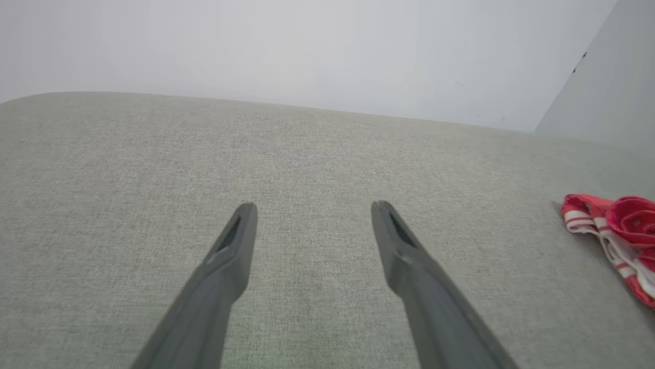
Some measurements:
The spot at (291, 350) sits 0.152 metres from the camera.
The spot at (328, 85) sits 0.526 metres from the camera.
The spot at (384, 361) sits 0.156 metres from the camera.
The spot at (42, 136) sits 0.244 metres from the camera.
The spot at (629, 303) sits 0.203 metres from the camera.
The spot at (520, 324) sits 0.180 metres from the camera.
